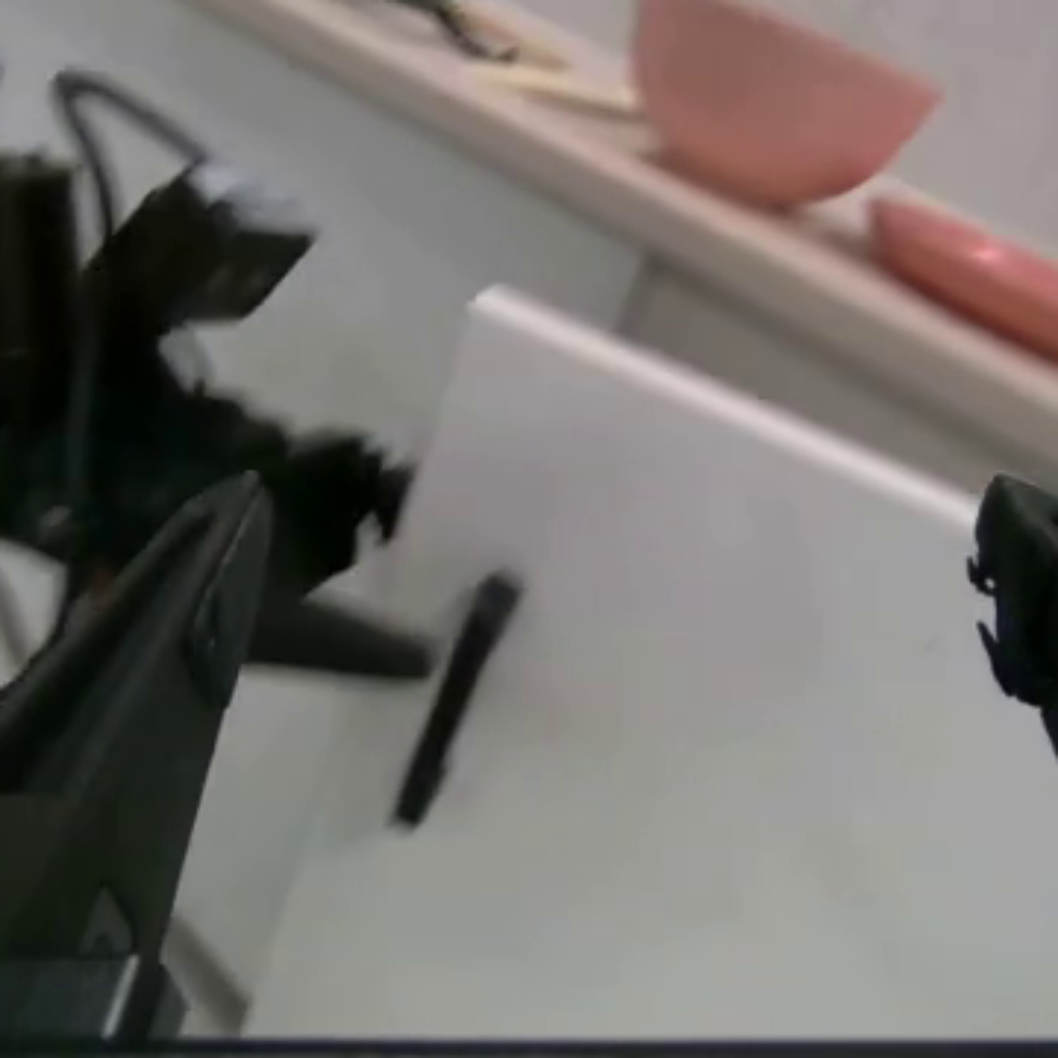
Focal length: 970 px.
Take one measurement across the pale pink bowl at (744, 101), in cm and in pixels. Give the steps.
True size: about 12.0 cm
Edge pixels: (633, 55), (885, 160)
Size in the image = sqrt((885 - 633)^2 + (160 - 55)^2) = 273 px
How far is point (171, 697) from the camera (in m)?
0.09
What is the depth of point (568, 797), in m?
0.31
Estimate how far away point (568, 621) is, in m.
0.29
